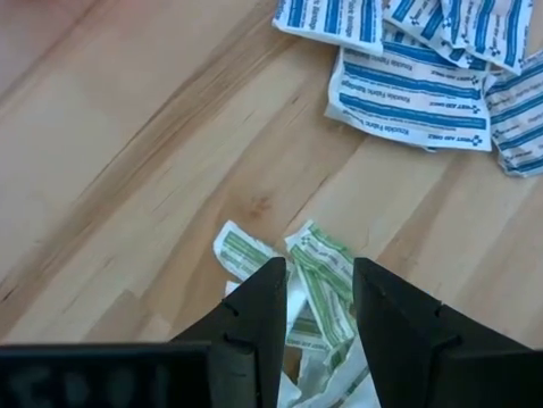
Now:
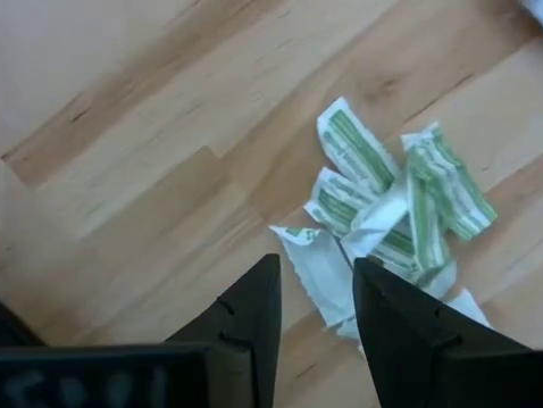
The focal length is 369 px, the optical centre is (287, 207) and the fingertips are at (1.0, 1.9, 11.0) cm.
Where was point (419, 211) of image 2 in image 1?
[316, 296]
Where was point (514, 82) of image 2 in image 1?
[362, 174]
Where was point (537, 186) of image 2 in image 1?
[413, 247]
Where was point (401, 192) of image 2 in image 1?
[297, 284]
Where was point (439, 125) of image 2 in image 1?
[313, 222]
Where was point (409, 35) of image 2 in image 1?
[269, 161]
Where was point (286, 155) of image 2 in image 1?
[196, 279]
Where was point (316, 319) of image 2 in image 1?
out of view
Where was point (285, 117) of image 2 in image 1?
[187, 249]
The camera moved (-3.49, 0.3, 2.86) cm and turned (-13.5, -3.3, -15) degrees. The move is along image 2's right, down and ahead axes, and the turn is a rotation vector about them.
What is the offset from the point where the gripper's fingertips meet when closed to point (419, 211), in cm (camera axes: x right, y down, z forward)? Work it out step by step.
In image 1: (316, 296)
Lens distortion: small
Corrected for the turn = (316, 296) rotated by (13.5, 3.3, 15) degrees = (324, 216)
Disparity in x = 324 − 419 = -95 px
Pixels from centre = 324 − 287 = 37 px
Depth = (focal length × move right − pixels from centre × move ahead) ÷ disparity = (369 × (-3.49) − 37 × 2.86) ÷ (-95) = (-1287.81 − 105.82) ÷ (-95) = -1393.63 ÷ (-95) = 14.7 cm
Right of the camera = (x − centre x) × depth ÷ focal length = (419 − 287) × 14.7 ÷ 369 = 5.3 cm
Down from the camera = (y − centre y) × depth ÷ focal length = (211 − 207) × 14.7 ÷ 369 = 0.2 cm
Offset = (right, down, depth) − fingertips = (5.3, 0.2, 14.7) − (1.0, 1.9, 11.0) = (4.3, -1.7, 3.7) cm
Between the fingers? no
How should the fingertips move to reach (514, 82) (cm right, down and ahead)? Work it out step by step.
In image 1: (362, 174)
Lens distortion: small
Corrected for the turn = (362, 174) rotated by (13.5, 3.3, 15) degrees = (406, 108)
Disparity in x = 406 − 514 = -108 px
Pixels from centre = 406 − 287 = 119 px
Depth = (focal length × move right − pixels from centre × move ahead) ÷ disparity = (369 × (-3.49) − 119 × 2.86) ÷ (-108) = (-1287.81 − 340.34) ÷ (-108) = -1628.15 ÷ (-108) = 15.1 cm
Right of the camera = (x − centre x) × depth ÷ focal length = (514 − 287) × 15.1 ÷ 369 = 9.3 cm
Down from the camera = (y − centre y) × depth ÷ focal length = (82 − 207) × 15.1 ÷ 369 = -5.1 cm
Offset = (right, down, depth) − fingertips = (9.3, -5.1, 15.1) − (1.0, 1.9, 11.0) = (8.3, -7.0, 4.1) cm
Between the fingers? no
